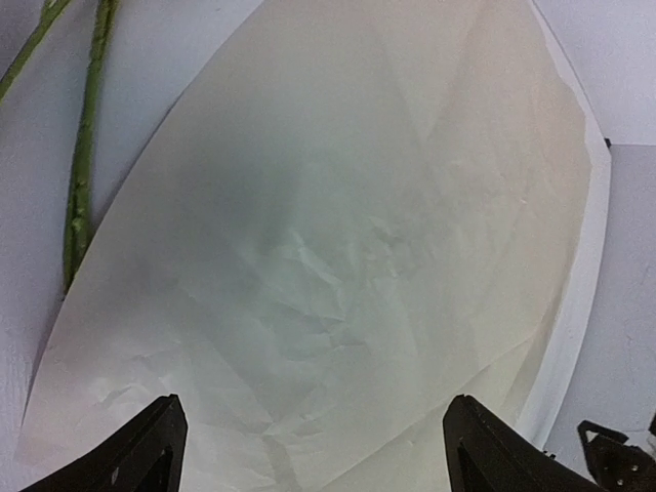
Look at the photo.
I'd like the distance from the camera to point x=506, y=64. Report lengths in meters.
About 0.274 m from the camera.
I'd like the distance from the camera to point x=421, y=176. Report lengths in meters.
About 0.216 m from the camera.
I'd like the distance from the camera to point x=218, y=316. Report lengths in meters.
About 0.154 m from the camera.
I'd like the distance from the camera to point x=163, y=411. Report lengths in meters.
About 0.080 m from the camera.
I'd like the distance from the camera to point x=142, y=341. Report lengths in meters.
About 0.135 m from the camera.
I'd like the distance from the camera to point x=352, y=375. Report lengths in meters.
About 0.204 m from the camera.
